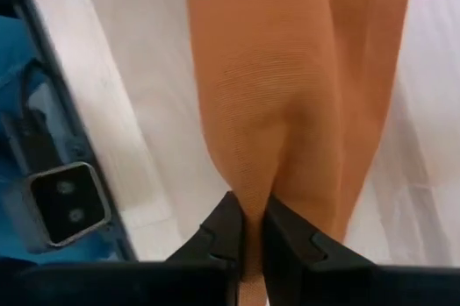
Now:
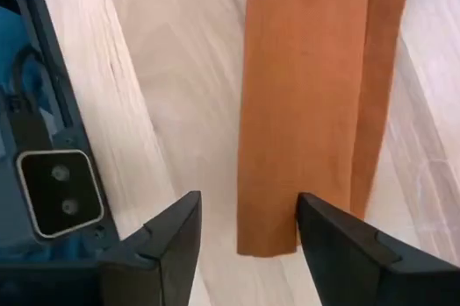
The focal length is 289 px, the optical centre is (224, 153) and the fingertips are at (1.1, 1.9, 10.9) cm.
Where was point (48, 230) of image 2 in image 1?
[57, 239]
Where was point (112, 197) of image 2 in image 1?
[116, 196]
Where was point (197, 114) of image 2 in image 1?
[178, 126]
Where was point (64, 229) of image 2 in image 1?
[71, 235]
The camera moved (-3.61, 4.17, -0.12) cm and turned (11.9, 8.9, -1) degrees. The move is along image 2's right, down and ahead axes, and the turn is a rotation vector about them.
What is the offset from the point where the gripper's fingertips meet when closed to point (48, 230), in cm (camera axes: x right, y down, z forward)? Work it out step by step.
Match in image 1: (57, 239)
Lens distortion: small
Corrected for the turn = (57, 239) rotated by (-11.9, -8.9, 1) degrees = (-33, 321)
Parallax in y = 321 - 230 = 91 px
Pixels from centre = 321 - 153 = 168 px
Depth = (focal length × move down - pixels from centre × move ahead) / parallax = (289 × 4.17 - 168 × (-0.12)) / 91 = (1205.13 - (-20.16)) / 91 = 1225.29 / 91 = 13.5 cm
Right of the camera = (x - centre x) × depth / focal length = (48 - 224) × 13.5 / 289 = -8.2 cm
Down from the camera = (y - centre y) × depth / focal length = (230 - 153) × 13.5 / 289 = 3.6 cm
From the fingertips = (right, down, depth) - fingertips = (-8.2, 3.6, 13.5) - (1.1, 1.9, 10.9) = (-9.3, 1.7, 2.6) cm
If I closed now, would that point be between the fingertips? no
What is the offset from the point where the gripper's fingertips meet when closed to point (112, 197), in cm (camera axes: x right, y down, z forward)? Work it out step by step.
Match in image 1: (116, 196)
Lens distortion: small
Corrected for the turn = (116, 196) rotated by (-11.9, -8.9, 1) degrees = (51, 264)
Parallax in y = 264 - 197 = 67 px
Pixels from centre = 264 - 153 = 111 px
Depth = (focal length × move down - pixels from centre × move ahead) / parallax = (289 × 4.17 - 111 × (-0.12)) / 67 = (1205.13 - (-13.32)) / 67 = 1218.45 / 67 = 18.2 cm
Right of the camera = (x - centre x) × depth / focal length = (112 - 224) × 18.2 / 289 = -7.1 cm
Down from the camera = (y - centre y) × depth / focal length = (197 - 153) × 18.2 / 289 = 2.8 cm
From the fingertips = (right, down, depth) - fingertips = (-7.1, 2.8, 18.2) - (1.1, 1.9, 10.9) = (-8.2, 0.9, 7.3) cm
If I closed now, would that point be between the fingertips? no
